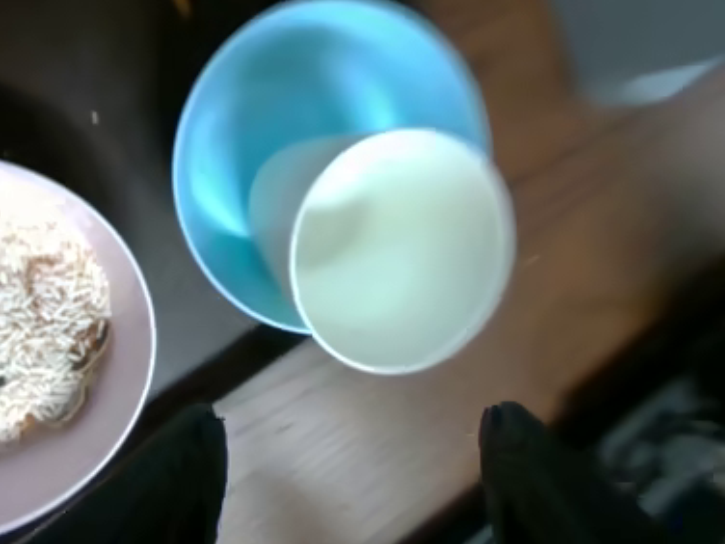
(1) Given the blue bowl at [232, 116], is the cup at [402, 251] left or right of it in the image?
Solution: right
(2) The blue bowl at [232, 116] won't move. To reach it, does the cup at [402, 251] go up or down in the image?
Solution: up
